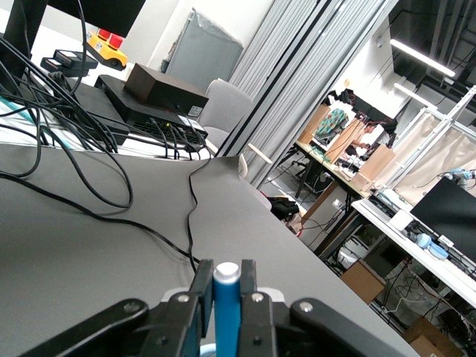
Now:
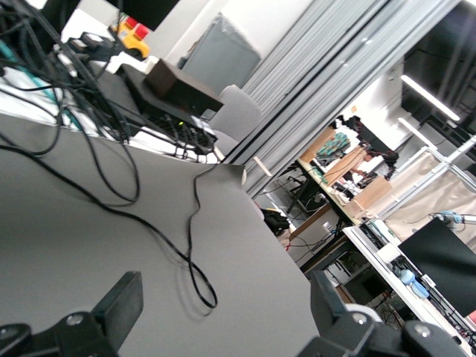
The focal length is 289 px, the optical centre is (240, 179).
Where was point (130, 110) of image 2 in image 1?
[113, 119]
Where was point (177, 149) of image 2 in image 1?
[167, 150]
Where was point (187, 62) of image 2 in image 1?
[169, 64]
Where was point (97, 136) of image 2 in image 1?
[82, 150]
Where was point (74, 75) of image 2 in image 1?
[51, 94]
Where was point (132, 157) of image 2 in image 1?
[121, 165]
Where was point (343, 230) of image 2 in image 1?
[353, 204]
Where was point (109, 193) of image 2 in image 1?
[101, 203]
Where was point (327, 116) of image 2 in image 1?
[318, 93]
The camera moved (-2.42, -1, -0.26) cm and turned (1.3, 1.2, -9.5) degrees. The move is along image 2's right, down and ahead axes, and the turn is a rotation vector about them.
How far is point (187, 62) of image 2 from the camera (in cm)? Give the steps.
In image 1: (169, 64)
Lens distortion: small
Without the rotation = (169, 64) rotated by (-1.3, -1.2, 9.5) degrees = (183, 60)
Shift in x = 183 - 187 = -4 px, too small to triangulate
Depth ≈ 177.9 cm
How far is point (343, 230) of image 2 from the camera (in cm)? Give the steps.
In image 1: (353, 204)
Lens distortion: small
Without the rotation = (353, 204) rotated by (-1.3, -1.2, 9.5) degrees = (340, 228)
Shift in x = 340 - 343 = -3 px, too small to triangulate
Depth ≈ 170.3 cm
